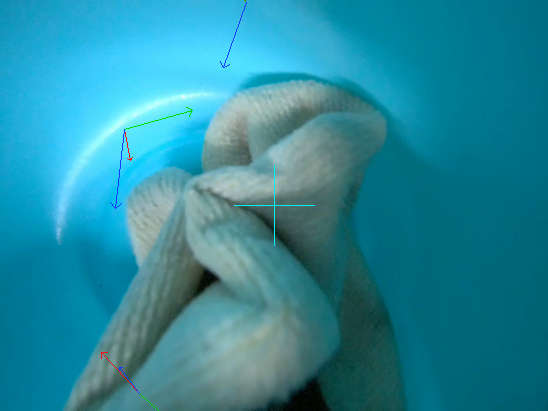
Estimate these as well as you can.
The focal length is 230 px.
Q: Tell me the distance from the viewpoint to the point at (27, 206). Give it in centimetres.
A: 9.3 centimeters
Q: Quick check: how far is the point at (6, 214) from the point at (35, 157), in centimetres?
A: 2.4 centimeters
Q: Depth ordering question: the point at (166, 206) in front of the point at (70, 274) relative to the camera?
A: yes
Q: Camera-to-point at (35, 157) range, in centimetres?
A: 8.7 centimeters
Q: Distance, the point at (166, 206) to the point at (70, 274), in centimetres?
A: 6.7 centimeters
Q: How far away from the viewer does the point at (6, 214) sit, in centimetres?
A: 8.9 centimeters
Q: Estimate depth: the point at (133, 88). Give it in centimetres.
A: 8.2 centimeters
